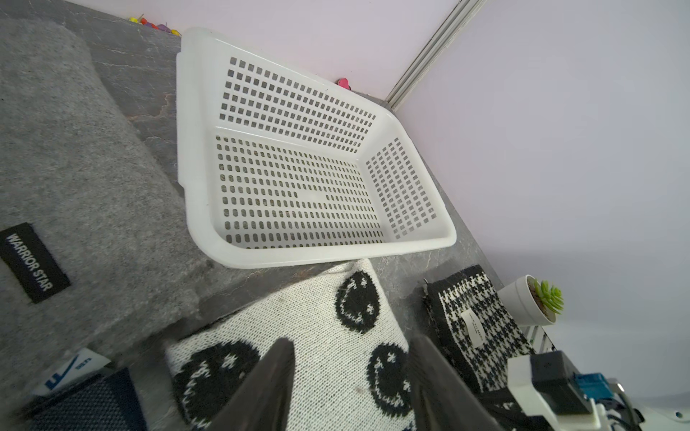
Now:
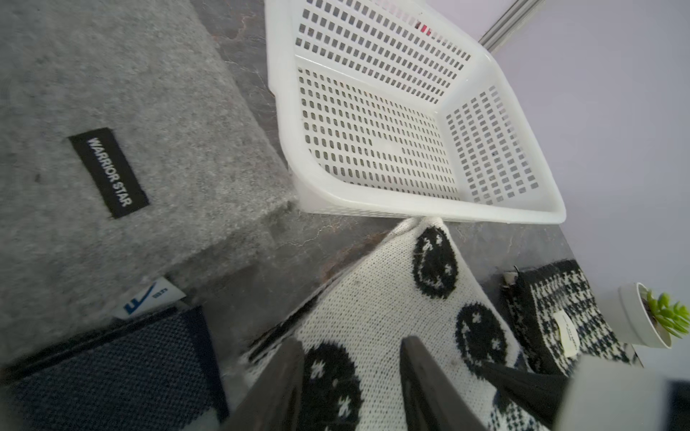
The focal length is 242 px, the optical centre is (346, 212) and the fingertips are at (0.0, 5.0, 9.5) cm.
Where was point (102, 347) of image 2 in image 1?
[24, 424]
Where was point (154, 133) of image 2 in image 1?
[74, 221]
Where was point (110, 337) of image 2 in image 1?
[31, 414]
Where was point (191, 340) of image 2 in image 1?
[116, 401]
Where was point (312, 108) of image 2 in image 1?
[238, 172]
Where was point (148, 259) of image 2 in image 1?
[70, 334]
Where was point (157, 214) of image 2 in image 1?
[78, 292]
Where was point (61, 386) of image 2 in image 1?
out of view
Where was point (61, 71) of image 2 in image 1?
out of view
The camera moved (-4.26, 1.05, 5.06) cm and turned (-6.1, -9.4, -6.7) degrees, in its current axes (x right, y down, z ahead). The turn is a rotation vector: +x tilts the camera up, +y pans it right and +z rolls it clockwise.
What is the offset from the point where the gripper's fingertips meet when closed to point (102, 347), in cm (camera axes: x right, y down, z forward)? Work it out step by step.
In image 1: (24, 424)
Lens distortion: small, but non-square pixels can throw off triangulation
Depth ≈ 11.4 cm
Right of the camera ≈ -11.5 cm
Down from the camera ≈ 6.0 cm
Offset = (right, down, depth) - fingertips = (-11.5, 6.0, 11.4) - (0.0, 5.0, 9.5) = (-11.5, 1.0, 1.9) cm
Between the fingers? no
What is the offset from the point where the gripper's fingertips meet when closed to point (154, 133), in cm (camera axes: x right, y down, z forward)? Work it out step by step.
In image 1: (74, 221)
Lens distortion: small, but non-square pixels can throw off triangulation
Depth ≈ 14.6 cm
Right of the camera ≈ -11.6 cm
Down from the camera ≈ -4.5 cm
Offset = (right, down, depth) - fingertips = (-11.6, -4.5, 14.6) - (0.0, 5.0, 9.5) = (-11.6, -9.5, 5.1) cm
Between the fingers? no
